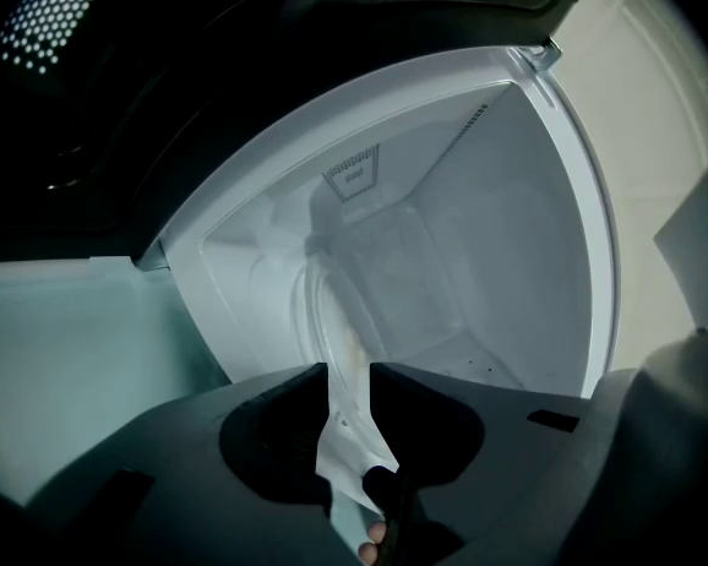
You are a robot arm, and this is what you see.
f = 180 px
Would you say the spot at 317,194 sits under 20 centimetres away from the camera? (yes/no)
Yes

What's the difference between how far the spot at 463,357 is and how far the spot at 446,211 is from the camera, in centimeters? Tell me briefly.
About 5.4 centimetres.

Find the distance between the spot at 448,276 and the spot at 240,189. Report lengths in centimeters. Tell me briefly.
approx 32.9 centimetres

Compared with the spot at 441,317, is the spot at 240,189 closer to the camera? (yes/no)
Yes

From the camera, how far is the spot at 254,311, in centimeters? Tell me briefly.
Approximately 10.0 centimetres.

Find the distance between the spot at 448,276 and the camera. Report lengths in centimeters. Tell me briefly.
It's about 31.1 centimetres away.

